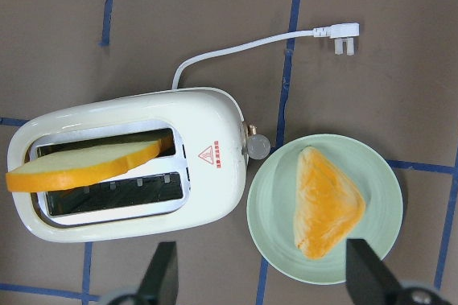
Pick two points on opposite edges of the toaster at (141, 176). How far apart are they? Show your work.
Real size ≈ 13.0 cm
Opposite edges: (128, 96), (151, 233)
Size in pixels = √((151 - 128)² + (233 - 96)²) = 139 px
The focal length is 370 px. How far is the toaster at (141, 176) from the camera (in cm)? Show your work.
Depth = focal length · real size / size in pixels = 370 · 13.0 / 139 = 34.6 cm
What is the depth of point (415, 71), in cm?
47.8
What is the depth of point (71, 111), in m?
0.341
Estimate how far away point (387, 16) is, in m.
0.474
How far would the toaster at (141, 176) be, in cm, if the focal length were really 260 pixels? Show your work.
Depth = focal length · real size / size in pixels = 260 · 13.0 / 139 = 24.3 cm
